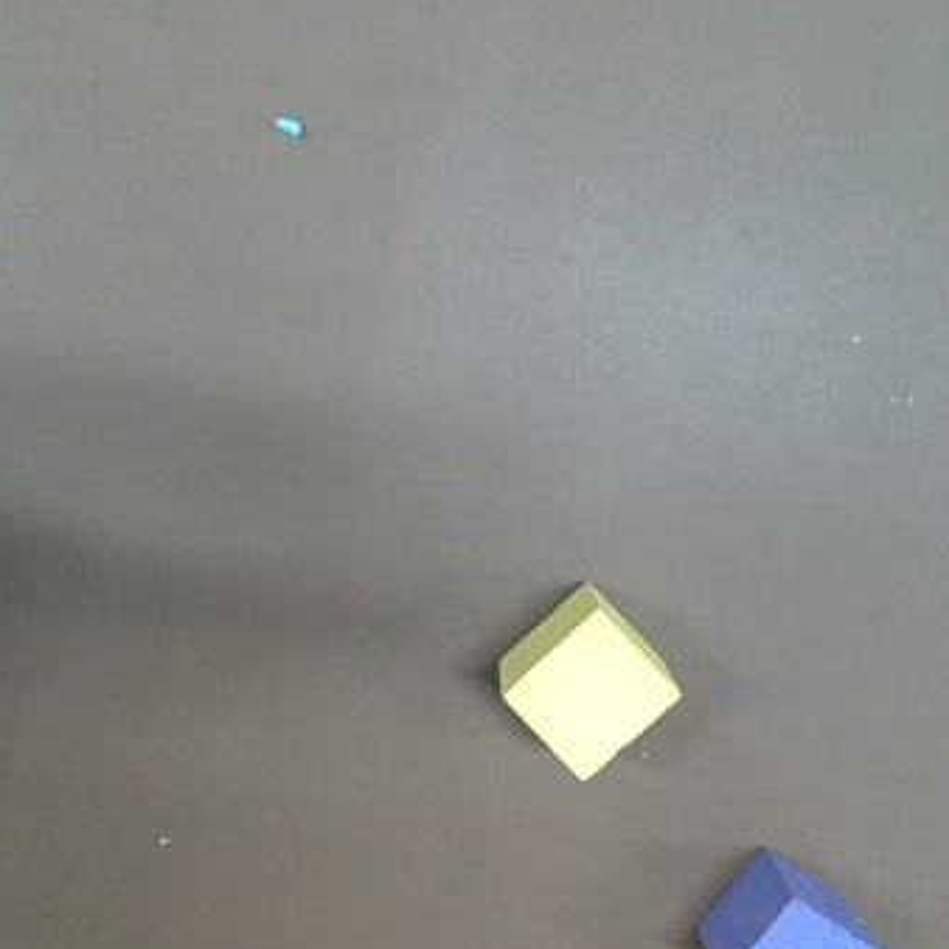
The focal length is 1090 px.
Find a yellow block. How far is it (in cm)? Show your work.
Position in the image: (588, 686)
Endpoints: (535, 728), (639, 634)
Span in the image = sqrt((639 - 535)^2 + (728 - 634)^2) = 140 px
Physical span: about 6.5 cm
Depth = focal length * physical span / span in the image = 1090 * 6.5 / 140 = 50.6 cm
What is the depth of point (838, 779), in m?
0.58
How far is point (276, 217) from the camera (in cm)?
51.4
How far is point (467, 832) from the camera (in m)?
0.58
